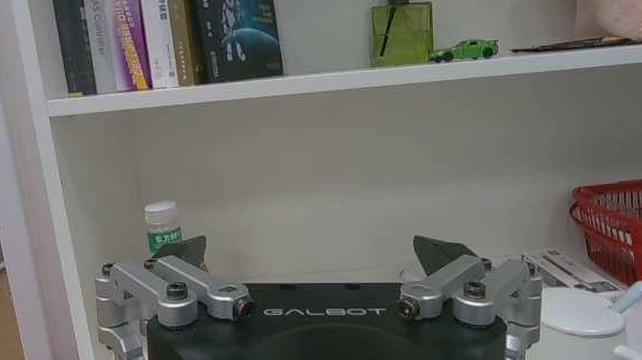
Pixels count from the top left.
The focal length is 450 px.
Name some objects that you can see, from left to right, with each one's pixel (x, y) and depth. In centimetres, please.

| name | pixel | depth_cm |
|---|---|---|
| white capped bottle | [162, 219] | 53.4 |
| green toy car | [466, 50] | 50.4 |

